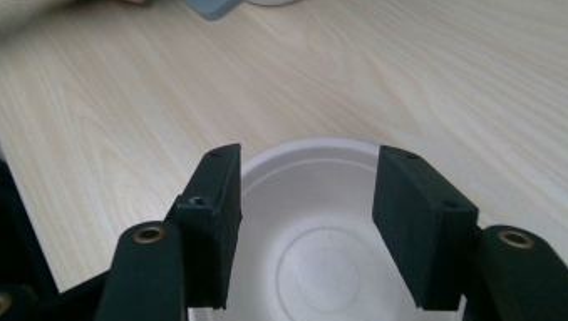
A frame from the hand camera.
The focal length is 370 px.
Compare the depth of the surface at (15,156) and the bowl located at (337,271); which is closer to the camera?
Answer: the bowl located at (337,271)
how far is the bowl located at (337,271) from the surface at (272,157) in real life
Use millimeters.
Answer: roughly 73 millimeters
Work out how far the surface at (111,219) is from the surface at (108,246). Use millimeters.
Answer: roughly 18 millimeters
